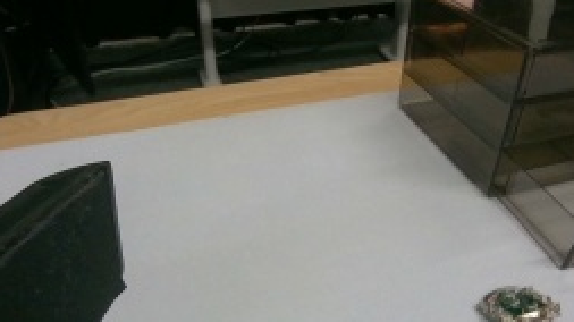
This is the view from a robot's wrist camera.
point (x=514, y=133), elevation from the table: 5.2 cm
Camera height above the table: 20.7 cm
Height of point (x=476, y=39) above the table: 9.5 cm
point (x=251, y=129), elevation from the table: 0.0 cm
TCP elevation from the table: 13.6 cm
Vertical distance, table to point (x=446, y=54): 7.5 cm
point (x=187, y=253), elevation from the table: 0.0 cm
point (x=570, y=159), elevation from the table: 2.1 cm
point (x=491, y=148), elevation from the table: 3.8 cm
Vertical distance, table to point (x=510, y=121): 6.1 cm
